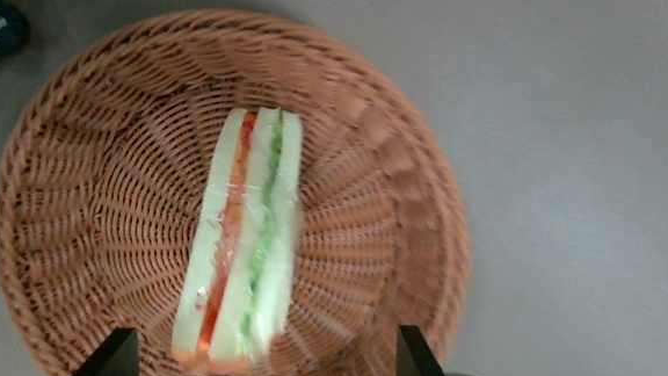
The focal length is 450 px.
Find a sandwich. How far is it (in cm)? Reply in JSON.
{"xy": [241, 240], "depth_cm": 22.4}
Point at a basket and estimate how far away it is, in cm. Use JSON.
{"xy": [420, 171], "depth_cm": 25.7}
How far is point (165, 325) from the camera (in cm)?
32.3
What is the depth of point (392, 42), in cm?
29.7
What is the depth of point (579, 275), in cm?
31.4
